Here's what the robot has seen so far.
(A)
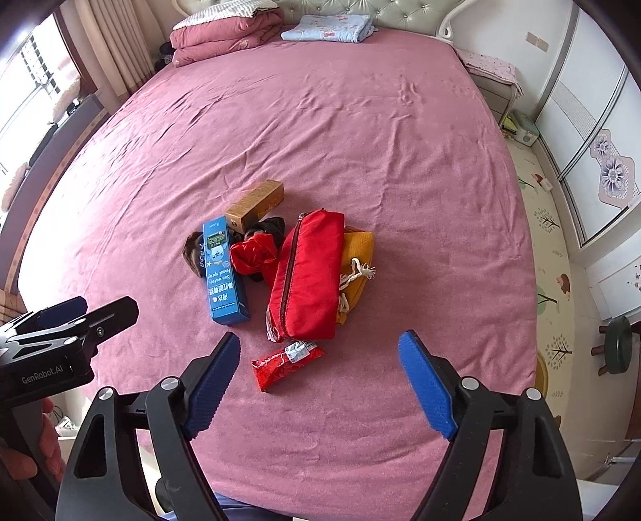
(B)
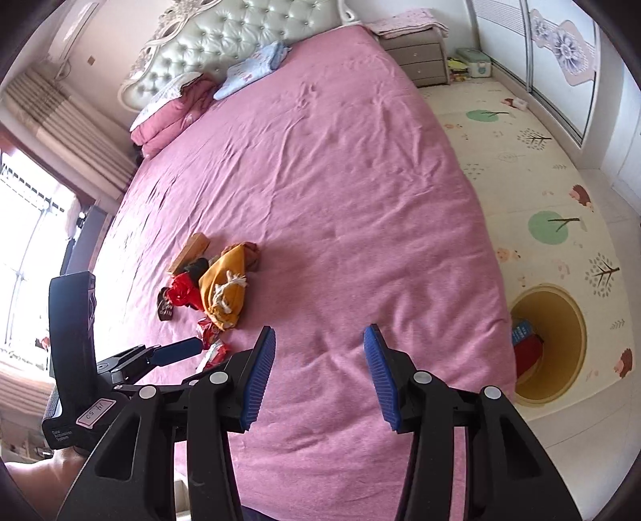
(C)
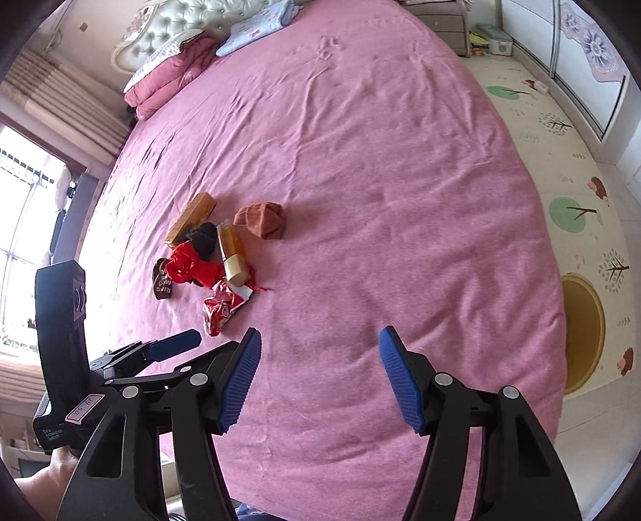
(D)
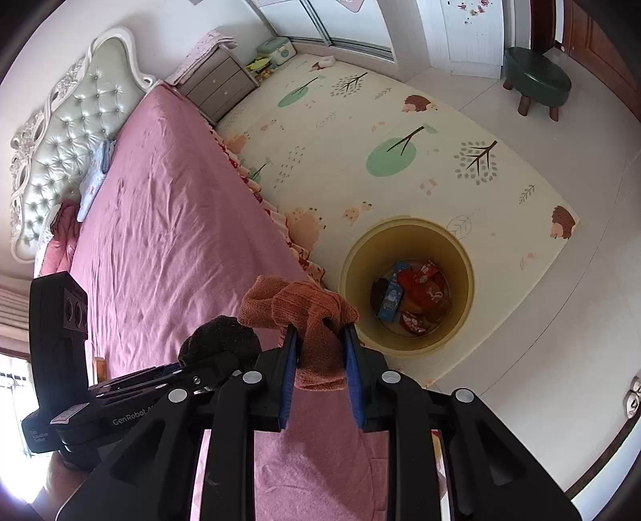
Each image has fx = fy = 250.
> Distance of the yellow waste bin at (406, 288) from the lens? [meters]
0.656 metres
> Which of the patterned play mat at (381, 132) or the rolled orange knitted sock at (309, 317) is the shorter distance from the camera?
the rolled orange knitted sock
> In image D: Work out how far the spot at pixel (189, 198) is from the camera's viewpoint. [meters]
0.422 metres
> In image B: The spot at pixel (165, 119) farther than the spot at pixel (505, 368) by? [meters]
0.944 metres
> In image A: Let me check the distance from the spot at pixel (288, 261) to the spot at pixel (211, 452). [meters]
0.332 metres
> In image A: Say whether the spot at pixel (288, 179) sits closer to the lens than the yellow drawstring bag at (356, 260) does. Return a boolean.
false
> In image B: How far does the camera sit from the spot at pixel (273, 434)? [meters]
0.292 metres
